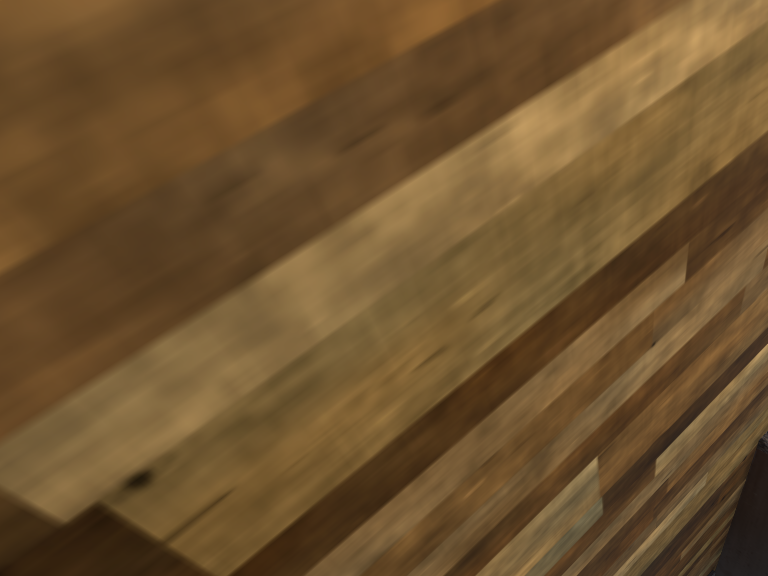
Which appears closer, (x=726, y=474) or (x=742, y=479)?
(x=726, y=474)

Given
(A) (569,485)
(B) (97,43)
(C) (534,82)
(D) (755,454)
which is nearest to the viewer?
(B) (97,43)

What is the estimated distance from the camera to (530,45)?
9.71 inches

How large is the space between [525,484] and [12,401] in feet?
1.427

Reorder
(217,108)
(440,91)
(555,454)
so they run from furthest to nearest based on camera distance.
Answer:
(555,454) > (440,91) > (217,108)

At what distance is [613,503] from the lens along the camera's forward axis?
0.647 m

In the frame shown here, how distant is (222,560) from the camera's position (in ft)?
0.911

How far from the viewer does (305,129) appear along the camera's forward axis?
0.200 metres

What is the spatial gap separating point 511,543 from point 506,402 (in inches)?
9.02

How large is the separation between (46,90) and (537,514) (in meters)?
0.560

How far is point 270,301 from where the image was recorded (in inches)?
8.83

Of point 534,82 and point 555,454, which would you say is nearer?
point 534,82

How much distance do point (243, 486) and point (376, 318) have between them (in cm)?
12.3

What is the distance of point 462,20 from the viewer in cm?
21.9

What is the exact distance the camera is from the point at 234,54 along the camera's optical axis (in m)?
0.174

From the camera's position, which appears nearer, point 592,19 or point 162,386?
point 162,386

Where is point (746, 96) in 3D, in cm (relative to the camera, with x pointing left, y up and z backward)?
(-31.0, 16.4, -39.2)

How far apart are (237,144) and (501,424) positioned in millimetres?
313

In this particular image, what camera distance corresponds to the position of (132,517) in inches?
9.11

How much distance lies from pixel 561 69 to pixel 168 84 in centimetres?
21.3

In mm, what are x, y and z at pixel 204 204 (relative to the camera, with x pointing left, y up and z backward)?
(74, 34, -190)

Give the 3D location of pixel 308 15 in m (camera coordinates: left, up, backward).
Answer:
(0.030, 0.108, -0.182)

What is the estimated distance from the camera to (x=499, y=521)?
1.534ft
